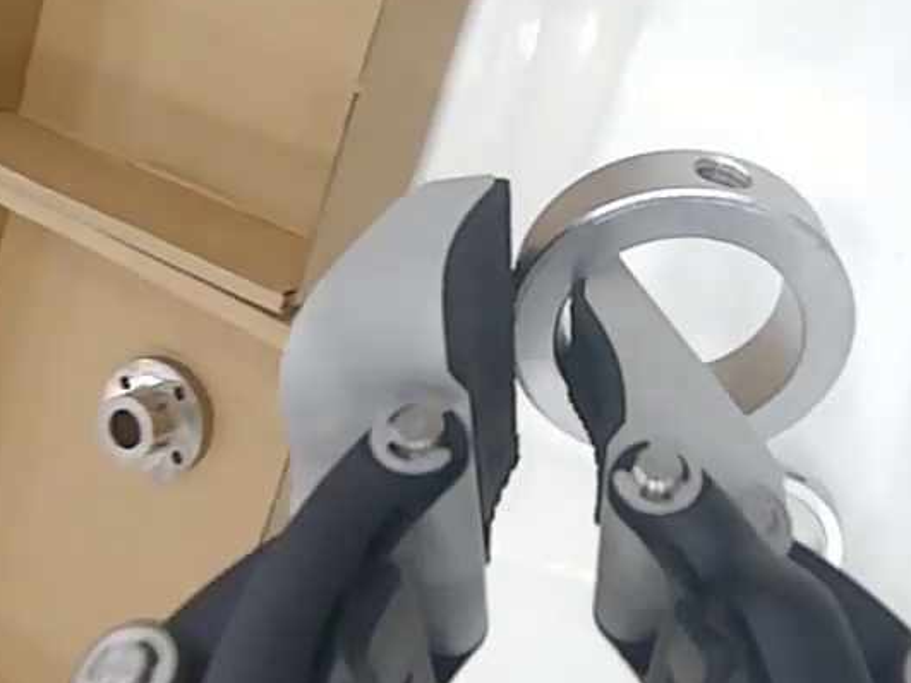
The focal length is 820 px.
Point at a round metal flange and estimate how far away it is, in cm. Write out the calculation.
Position in the image: (148, 405)
Endpoints: (104, 393), (207, 440)
Span in pixels = √((207 − 104)² + (440 − 393)²) = 113 px
Real span ≈ 4.9 cm
Depth = focal length × real span / span in pixels = 820 × 4.9 / 113 = 35.6 cm
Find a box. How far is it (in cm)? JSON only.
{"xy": [95, 117], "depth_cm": 37.2}
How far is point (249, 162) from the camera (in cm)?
35.1
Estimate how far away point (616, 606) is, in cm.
9.3
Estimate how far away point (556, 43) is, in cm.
30.9
